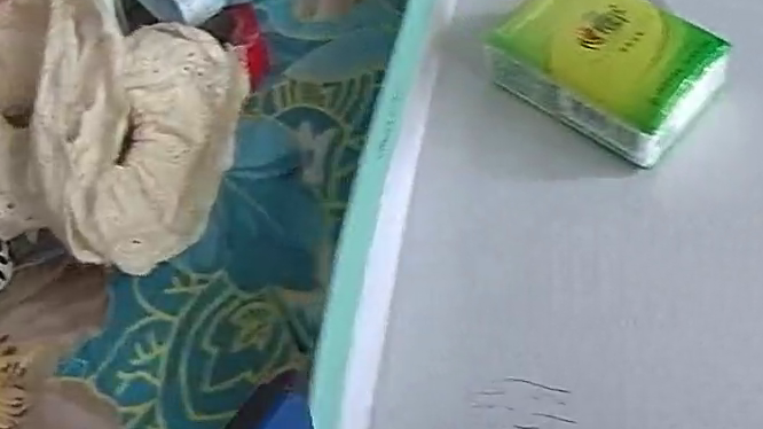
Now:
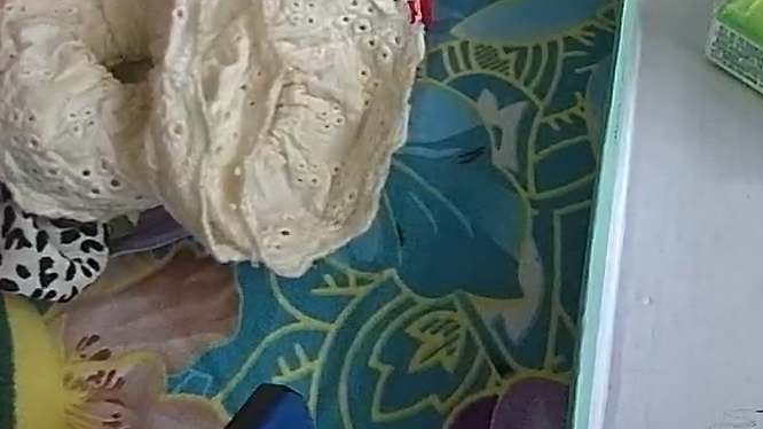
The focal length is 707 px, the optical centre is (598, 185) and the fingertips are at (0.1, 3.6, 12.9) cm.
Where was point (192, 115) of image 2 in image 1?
[57, 149]
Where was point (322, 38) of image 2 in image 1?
[167, 84]
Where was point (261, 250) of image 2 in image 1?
[113, 254]
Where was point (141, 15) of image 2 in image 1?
[30, 73]
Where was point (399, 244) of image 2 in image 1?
[227, 249]
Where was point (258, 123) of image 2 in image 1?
[107, 154]
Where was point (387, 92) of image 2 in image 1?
[220, 126]
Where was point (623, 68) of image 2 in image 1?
[394, 96]
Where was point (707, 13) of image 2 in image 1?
[482, 38]
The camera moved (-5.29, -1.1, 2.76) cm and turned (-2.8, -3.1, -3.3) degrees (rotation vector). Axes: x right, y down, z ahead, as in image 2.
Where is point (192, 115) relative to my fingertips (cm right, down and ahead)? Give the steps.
Match in image 1: (57, 149)
Lens distortion: too large to triangulate
Estimated depth ≈ 12.7 cm
Right of the camera ≈ -8.3 cm
Down from the camera ≈ -1.4 cm
Offset = (right, down, depth) - fingertips = (-8.3, -1.4, 12.7) - (0.1, 3.6, 12.9) = (-8.4, -5.0, -0.2) cm
Between the fingers? no
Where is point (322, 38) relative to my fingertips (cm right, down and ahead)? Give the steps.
Match in image 1: (167, 84)
Lens distortion: too large to triangulate
Estimated depth ≈ 17.1 cm
Right of the camera ≈ -7.2 cm
Down from the camera ≈ -3.8 cm
Offset = (right, down, depth) - fingertips = (-7.2, -3.8, 17.1) - (0.1, 3.6, 12.9) = (-7.3, -7.4, 4.2) cm
Between the fingers? no
